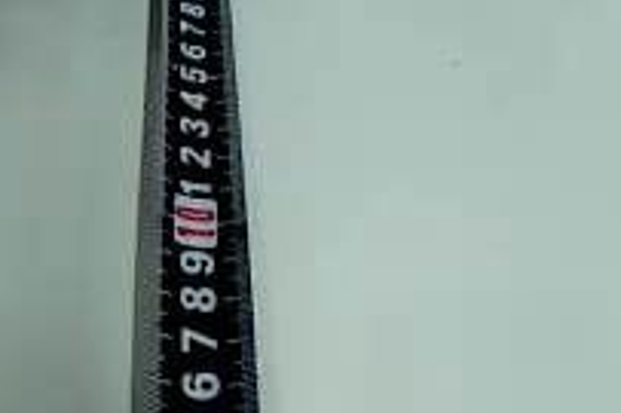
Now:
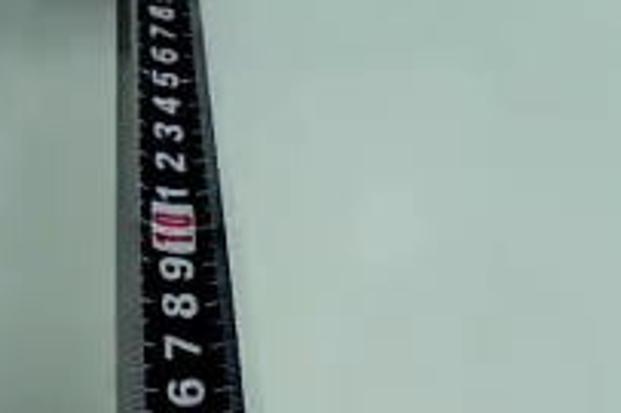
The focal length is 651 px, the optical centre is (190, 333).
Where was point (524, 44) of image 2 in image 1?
[532, 30]
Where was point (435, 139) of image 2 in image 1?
[438, 107]
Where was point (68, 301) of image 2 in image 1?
[82, 227]
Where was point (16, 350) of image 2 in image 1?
[30, 268]
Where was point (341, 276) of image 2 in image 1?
[338, 221]
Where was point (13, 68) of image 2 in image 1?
[48, 22]
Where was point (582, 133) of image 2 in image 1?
[582, 113]
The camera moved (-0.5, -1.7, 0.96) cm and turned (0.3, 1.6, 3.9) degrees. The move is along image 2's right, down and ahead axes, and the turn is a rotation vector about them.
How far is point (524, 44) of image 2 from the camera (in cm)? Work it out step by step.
In image 1: (532, 30)
Lens distortion: too large to triangulate
Estimated depth ~ 18.9 cm
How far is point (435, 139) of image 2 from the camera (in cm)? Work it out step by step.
In image 1: (438, 107)
Lens distortion: too large to triangulate
Estimated depth ~ 17.2 cm
